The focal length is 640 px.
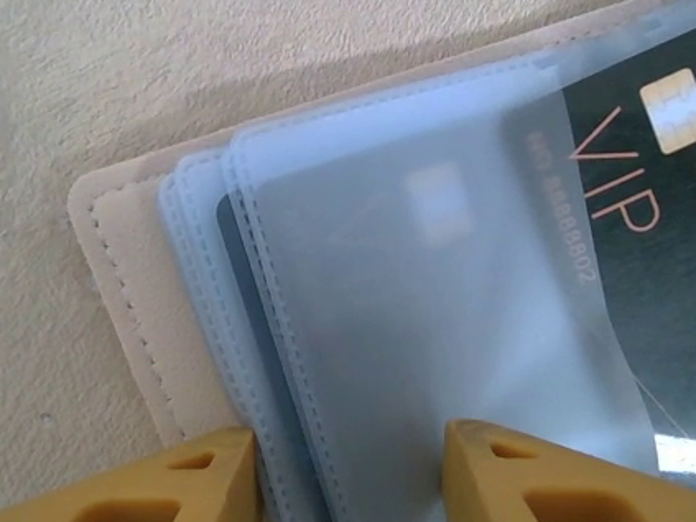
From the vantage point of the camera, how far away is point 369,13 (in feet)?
0.32

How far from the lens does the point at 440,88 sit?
91 mm

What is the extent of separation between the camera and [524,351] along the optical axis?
9.9 cm

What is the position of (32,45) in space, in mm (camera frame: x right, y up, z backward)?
(-45, 30, -88)

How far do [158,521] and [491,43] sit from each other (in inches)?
3.33

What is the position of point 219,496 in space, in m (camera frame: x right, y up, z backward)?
(-0.014, -0.026, -0.073)

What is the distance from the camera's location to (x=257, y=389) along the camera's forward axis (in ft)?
0.30

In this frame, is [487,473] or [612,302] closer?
[487,473]

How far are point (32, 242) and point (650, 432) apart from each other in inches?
3.88

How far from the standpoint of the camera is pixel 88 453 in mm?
96

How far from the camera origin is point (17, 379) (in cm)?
9.2

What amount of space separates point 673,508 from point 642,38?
6.5 cm

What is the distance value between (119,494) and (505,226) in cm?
6.2

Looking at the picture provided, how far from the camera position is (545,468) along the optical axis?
0.249ft

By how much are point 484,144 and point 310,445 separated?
5.0 cm

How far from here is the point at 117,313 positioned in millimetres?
94

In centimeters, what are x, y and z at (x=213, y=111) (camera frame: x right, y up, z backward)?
(-2.0, 2.2, -9.4)

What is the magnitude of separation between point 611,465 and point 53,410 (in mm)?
75

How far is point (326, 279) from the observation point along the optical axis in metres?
0.09

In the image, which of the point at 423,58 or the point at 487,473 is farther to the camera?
the point at 423,58
